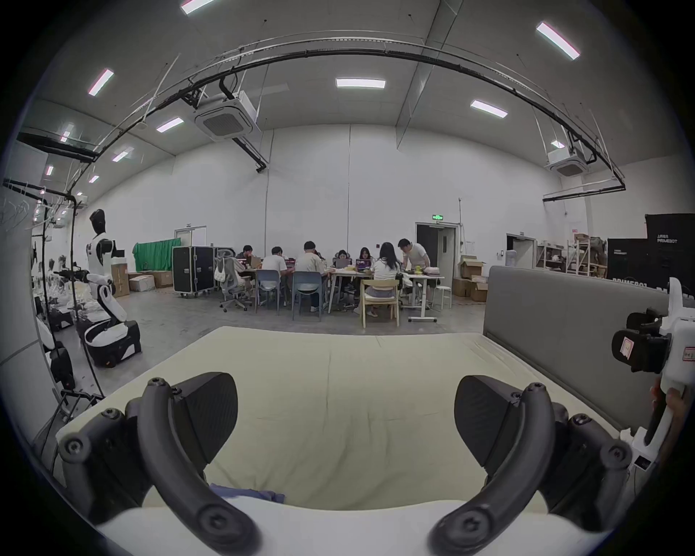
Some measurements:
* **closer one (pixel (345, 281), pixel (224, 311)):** Pixel (224, 311).
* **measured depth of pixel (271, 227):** 586 cm.
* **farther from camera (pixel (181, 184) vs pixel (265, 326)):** Pixel (181, 184).
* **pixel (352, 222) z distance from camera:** 587 cm.
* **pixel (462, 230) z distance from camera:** 590 cm.
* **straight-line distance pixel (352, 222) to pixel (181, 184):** 673 cm.
